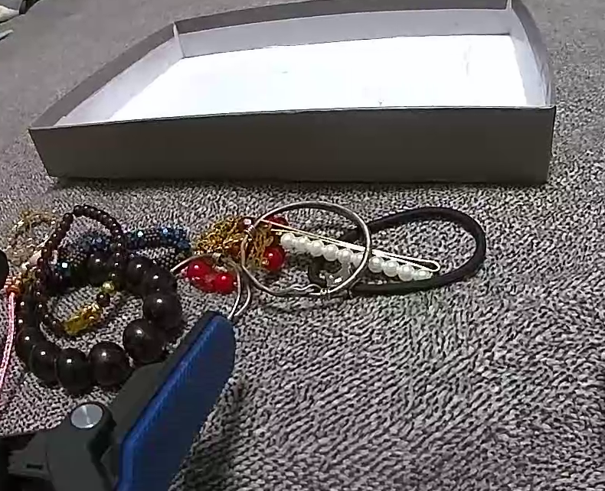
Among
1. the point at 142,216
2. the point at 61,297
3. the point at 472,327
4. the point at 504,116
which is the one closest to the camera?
the point at 472,327

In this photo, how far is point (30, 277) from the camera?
19.4 centimetres

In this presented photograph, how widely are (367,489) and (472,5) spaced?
0.321m

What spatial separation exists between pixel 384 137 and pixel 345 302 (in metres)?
0.072

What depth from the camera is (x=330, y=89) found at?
28.4 centimetres

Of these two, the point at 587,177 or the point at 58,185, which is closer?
the point at 587,177

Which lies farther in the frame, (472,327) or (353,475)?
(472,327)

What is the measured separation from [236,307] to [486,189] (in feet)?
0.362

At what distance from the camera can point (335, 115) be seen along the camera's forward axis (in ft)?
0.603

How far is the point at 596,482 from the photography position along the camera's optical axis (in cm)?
9.4

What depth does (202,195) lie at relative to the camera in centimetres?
22.5

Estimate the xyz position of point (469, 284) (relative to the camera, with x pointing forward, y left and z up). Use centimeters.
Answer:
(14.8, -5.4, -1.4)

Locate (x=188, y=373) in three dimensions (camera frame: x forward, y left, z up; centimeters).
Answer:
(9.7, 2.5, -2.7)

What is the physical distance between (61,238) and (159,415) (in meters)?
0.153

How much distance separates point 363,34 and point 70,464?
1.133ft

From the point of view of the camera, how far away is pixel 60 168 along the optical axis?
0.264m

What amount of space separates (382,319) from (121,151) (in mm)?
167

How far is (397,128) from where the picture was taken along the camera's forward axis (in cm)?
18.0

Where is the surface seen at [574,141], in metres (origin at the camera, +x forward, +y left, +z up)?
(0.195, -0.129, 0.049)

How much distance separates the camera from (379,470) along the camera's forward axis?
0.363 feet

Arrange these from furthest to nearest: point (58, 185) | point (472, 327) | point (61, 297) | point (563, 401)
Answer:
point (58, 185) → point (61, 297) → point (472, 327) → point (563, 401)

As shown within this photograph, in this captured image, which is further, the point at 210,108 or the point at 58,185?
the point at 210,108

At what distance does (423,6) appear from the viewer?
1.015 ft
